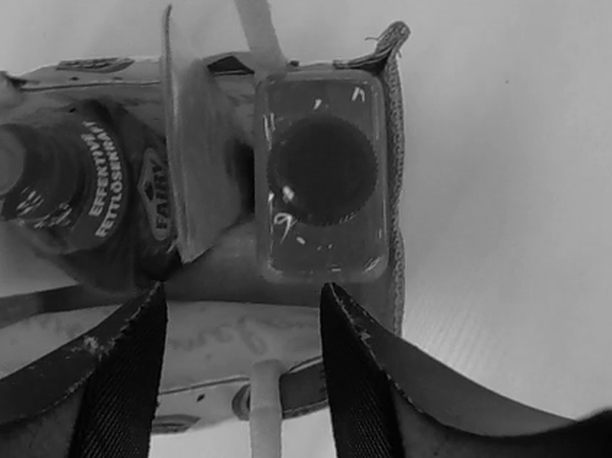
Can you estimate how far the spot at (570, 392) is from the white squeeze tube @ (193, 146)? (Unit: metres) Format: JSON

{"estimate_m": 0.290}

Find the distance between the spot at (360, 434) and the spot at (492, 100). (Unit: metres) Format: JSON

{"estimate_m": 0.304}

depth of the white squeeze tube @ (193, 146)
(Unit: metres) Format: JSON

{"estimate_m": 0.177}

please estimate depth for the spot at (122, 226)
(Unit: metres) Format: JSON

{"estimate_m": 0.211}

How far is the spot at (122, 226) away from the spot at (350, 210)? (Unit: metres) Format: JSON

{"estimate_m": 0.090}

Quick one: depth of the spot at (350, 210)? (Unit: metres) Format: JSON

{"estimate_m": 0.179}

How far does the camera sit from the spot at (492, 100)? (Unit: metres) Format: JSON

{"estimate_m": 0.360}

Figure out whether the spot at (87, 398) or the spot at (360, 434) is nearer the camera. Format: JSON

{"estimate": "spot at (87, 398)"}

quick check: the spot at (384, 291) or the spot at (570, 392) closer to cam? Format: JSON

{"estimate": "spot at (384, 291)"}

